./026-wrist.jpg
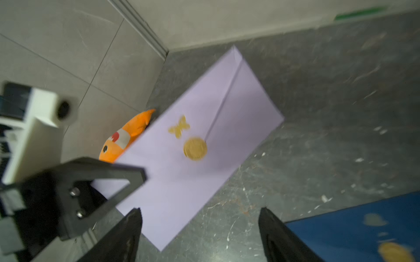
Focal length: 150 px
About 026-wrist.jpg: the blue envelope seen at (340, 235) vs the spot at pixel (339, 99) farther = the spot at pixel (339, 99)
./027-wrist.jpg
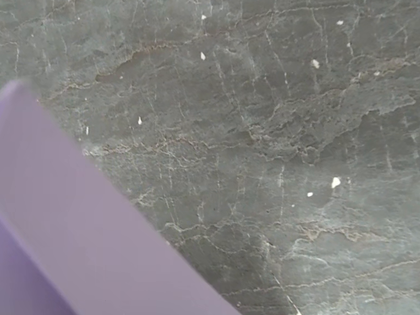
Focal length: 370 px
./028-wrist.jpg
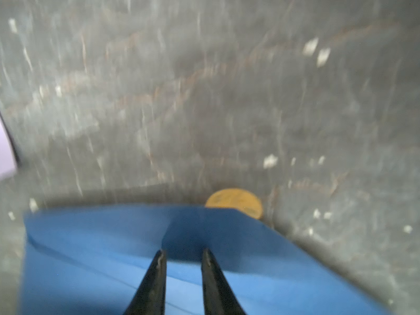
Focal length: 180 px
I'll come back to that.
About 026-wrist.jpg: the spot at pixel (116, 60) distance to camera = 538 millimetres
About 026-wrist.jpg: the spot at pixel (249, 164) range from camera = 309 millimetres
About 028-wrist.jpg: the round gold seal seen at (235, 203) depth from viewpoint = 98 millimetres
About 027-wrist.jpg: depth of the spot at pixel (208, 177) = 236 millimetres
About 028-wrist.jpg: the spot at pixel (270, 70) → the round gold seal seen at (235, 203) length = 65 millimetres
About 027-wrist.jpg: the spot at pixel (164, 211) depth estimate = 239 millimetres
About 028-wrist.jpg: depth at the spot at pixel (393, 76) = 95 millimetres
